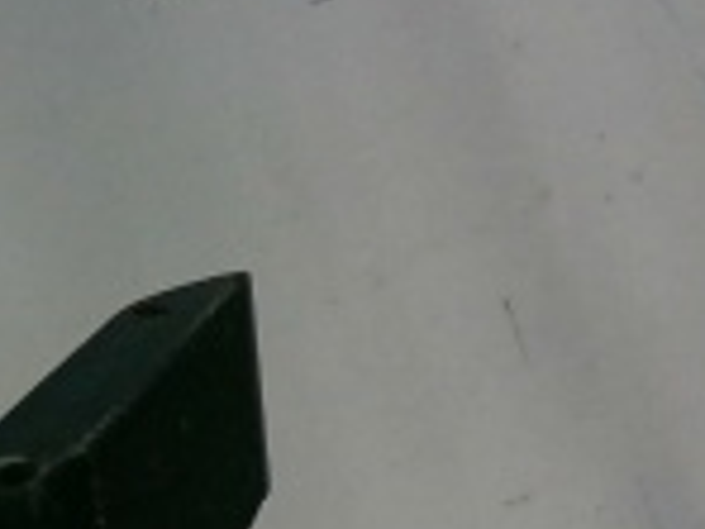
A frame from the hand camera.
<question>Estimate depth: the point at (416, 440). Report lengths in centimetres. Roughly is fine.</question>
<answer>24 cm</answer>
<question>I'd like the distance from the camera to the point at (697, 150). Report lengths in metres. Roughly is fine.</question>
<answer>0.23 m</answer>
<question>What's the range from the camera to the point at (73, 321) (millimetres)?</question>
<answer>253 mm</answer>
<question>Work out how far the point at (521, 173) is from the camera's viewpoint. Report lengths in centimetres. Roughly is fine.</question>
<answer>24 cm</answer>
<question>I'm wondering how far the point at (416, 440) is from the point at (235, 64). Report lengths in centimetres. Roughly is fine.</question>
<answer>10 cm</answer>
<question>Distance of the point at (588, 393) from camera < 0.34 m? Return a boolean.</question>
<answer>true</answer>
